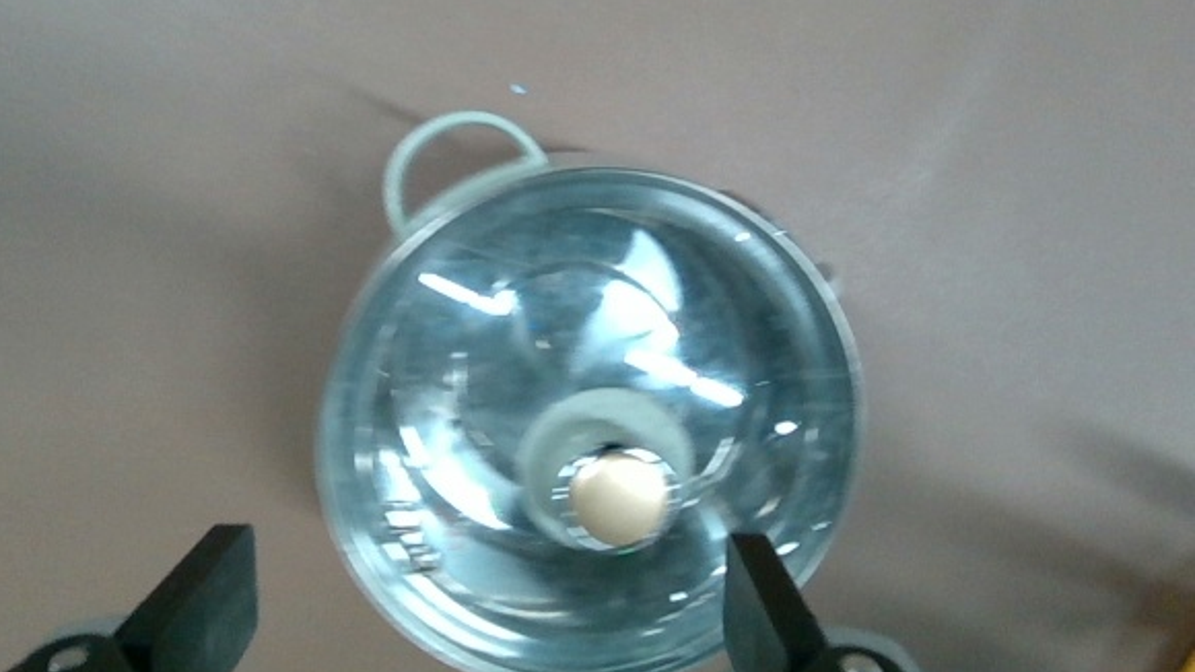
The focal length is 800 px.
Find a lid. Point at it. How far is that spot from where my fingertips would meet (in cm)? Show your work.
Where the fingertips would meet: pixel (492, 574), depth ≈ 16.4 cm
Lid: pixel (542, 485), depth ≈ 30.7 cm
Ahead = object depth − fingertip depth = 30.7 − 16.4 = 14.3 cm
Right of the fingertips ≈ 1.1 cm
Down from the fingertips ≈ 2.0 cm
Total distance = √(ahead² + right² + down²) = √(14.3² + 1.1² + 2.0²) = 14.5 cm
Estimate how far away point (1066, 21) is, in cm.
48.3
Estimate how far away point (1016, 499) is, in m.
0.526
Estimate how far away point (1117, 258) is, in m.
0.509
